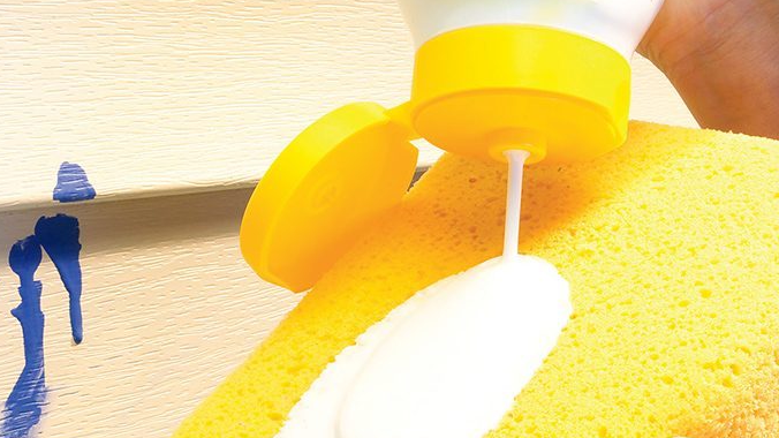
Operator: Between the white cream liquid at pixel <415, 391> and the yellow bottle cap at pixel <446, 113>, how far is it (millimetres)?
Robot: ~63 millimetres.
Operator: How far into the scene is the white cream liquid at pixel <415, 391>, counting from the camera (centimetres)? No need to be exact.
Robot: ~32 centimetres.
